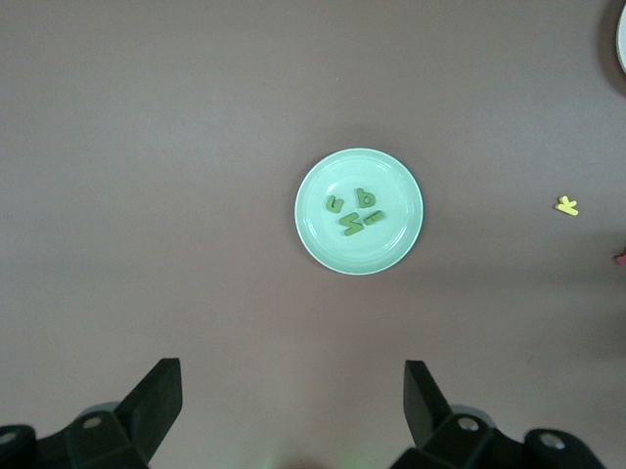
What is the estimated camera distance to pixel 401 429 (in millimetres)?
685

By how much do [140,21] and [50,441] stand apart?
65.6 cm

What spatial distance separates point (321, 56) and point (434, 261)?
14.70 inches

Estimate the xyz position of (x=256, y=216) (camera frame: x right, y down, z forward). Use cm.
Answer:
(-9.9, -3.7, 63.1)

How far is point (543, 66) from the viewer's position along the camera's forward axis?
0.57m

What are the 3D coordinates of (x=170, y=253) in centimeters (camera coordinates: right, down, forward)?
(-25.0, 2.6, 65.1)

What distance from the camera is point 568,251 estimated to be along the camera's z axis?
0.61 metres

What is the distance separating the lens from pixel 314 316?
657mm

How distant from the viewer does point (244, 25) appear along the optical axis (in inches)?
22.81

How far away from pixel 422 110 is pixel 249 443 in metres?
0.66

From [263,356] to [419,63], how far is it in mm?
548

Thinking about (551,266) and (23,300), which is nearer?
(551,266)

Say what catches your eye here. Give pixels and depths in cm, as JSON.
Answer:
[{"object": "green plate", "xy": [381, 249], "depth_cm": 62.0}, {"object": "yellow letter", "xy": [566, 205], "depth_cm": 59.3}, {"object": "green letters", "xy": [352, 225], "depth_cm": 61.6}]

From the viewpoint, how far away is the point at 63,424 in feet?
2.37

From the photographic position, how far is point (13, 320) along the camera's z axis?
690mm

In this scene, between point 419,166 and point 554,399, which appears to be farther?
point 554,399

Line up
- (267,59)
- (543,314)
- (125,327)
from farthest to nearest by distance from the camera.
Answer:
(125,327), (543,314), (267,59)

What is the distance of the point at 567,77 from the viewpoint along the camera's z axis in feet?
1.86
